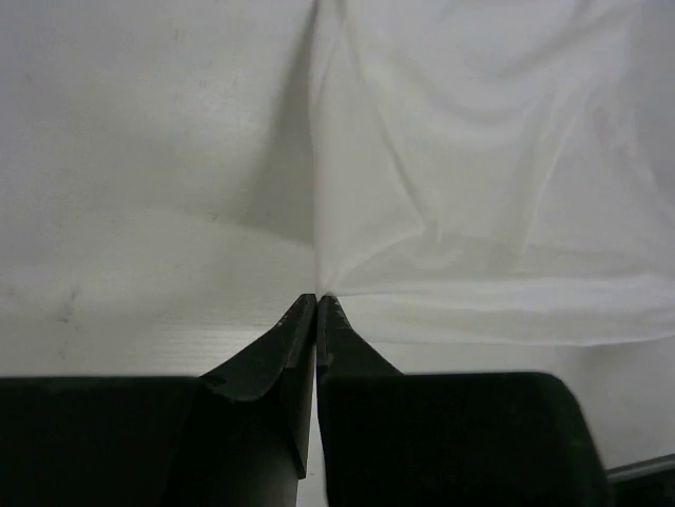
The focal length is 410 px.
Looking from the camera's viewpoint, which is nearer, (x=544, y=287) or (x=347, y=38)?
(x=347, y=38)

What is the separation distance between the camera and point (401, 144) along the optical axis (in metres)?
0.264

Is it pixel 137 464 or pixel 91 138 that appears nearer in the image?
pixel 137 464

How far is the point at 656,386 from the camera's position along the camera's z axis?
0.470 metres

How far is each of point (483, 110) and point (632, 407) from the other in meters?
0.392

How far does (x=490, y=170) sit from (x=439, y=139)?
0.050m

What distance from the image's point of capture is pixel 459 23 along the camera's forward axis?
27.2cm

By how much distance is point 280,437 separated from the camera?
0.052 m

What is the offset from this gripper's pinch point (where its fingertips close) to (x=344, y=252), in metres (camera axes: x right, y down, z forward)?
(0.014, -0.021, 0.109)

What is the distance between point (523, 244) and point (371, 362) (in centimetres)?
27.3

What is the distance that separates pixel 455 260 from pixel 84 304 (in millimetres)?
233

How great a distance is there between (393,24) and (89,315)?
0.798ft

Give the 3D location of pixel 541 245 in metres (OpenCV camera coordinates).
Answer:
(0.167, -0.011, 0.322)

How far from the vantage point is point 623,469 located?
1.508 feet

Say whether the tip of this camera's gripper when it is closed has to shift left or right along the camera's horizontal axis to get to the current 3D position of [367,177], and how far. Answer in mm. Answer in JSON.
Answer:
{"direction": "right", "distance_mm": 29}

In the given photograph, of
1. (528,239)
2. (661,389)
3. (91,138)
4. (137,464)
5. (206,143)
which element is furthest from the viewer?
(661,389)

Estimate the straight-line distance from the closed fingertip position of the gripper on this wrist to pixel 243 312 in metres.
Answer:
0.110

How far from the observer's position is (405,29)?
0.256 m

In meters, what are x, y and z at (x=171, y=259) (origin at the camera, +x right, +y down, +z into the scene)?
(-0.087, 0.000, 0.226)

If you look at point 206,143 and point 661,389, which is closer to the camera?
point 206,143

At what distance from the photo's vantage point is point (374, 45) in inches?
9.79

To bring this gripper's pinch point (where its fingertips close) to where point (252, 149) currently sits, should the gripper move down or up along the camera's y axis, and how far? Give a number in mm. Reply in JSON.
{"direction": "up", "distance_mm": 80}

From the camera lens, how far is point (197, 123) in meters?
0.222

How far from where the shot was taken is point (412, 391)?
32 millimetres

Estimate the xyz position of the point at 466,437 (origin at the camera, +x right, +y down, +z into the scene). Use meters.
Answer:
(0.010, 0.013, 0.030)

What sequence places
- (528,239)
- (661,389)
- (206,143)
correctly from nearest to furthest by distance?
(206,143), (528,239), (661,389)

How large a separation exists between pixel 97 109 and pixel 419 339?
0.806 ft
